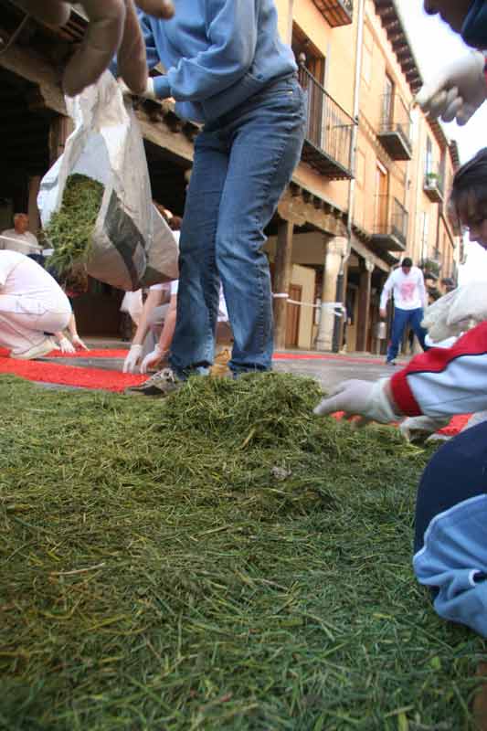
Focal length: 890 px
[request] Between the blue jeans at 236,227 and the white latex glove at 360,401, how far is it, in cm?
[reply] 124 cm
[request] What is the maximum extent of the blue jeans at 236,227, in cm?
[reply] 99 cm
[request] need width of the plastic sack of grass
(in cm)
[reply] 41 cm
